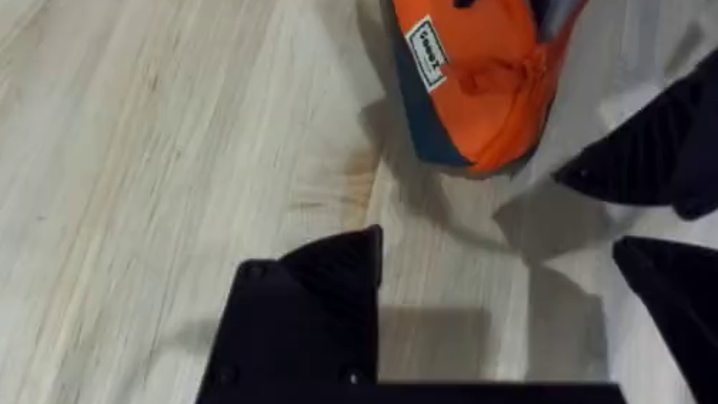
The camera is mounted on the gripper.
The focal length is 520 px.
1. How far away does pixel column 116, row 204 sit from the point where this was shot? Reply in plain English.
Depth: 31.0 cm.
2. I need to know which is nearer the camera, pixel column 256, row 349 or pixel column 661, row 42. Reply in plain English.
Pixel column 256, row 349, by the look of it.
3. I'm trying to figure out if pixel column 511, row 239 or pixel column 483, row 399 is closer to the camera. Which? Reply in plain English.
I'd say pixel column 483, row 399.
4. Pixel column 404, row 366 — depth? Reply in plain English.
Maybe 28.7 cm.
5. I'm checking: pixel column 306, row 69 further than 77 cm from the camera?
nope
